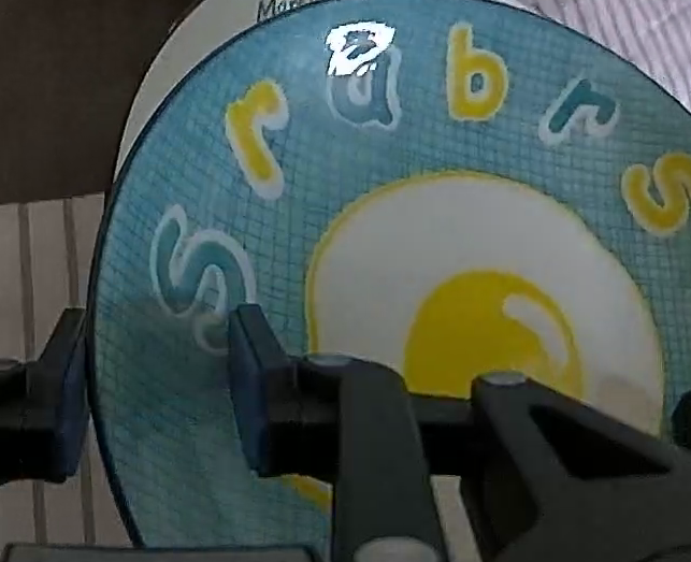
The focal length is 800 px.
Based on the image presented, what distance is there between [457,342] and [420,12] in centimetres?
8.3

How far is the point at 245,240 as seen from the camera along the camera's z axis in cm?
17.6

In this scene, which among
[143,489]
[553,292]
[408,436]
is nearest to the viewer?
[408,436]

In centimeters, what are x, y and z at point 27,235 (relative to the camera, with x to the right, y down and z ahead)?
(-8.4, -1.1, 20.4)

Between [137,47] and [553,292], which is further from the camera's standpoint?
[137,47]

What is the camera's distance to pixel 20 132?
21.1 cm

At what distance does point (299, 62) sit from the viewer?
0.605 feet

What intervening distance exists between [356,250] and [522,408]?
0.332 ft

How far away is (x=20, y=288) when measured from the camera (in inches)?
7.86

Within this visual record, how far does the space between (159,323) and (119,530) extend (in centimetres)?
7.5

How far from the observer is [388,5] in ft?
0.64

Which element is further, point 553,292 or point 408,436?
point 553,292

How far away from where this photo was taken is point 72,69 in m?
0.22

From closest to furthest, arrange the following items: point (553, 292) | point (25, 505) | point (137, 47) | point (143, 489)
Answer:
point (143, 489) → point (25, 505) → point (553, 292) → point (137, 47)

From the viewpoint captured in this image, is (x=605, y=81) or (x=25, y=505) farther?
(x=605, y=81)

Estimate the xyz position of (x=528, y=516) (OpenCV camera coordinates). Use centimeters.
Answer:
(1.9, 2.4, 8.0)

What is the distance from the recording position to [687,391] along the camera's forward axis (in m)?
0.21

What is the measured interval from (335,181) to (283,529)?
8.4cm

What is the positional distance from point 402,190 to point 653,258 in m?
0.08

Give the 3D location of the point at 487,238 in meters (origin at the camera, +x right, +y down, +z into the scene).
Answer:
(0.038, -0.010, 0.212)

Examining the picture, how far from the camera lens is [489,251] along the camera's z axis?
0.21 metres

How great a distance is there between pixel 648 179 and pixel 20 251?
0.18 metres

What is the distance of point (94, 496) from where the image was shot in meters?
0.20
